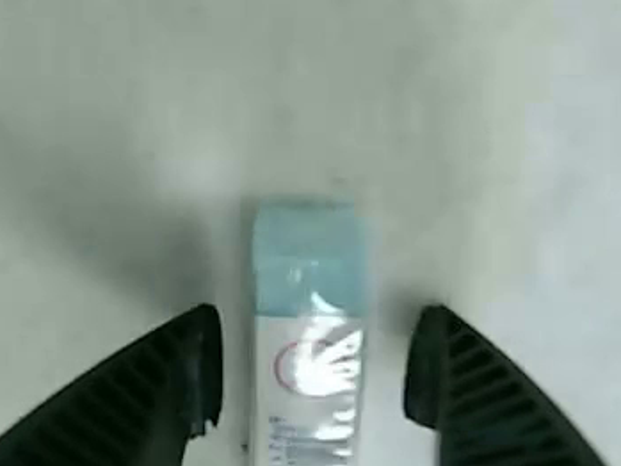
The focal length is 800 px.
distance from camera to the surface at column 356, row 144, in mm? 137
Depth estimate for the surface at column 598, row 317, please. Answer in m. 0.154
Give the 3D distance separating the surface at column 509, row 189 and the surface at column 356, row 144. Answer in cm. 2.8
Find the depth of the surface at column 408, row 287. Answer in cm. 15.1
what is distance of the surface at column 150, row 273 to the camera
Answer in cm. 14.8
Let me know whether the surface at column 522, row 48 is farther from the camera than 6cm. yes
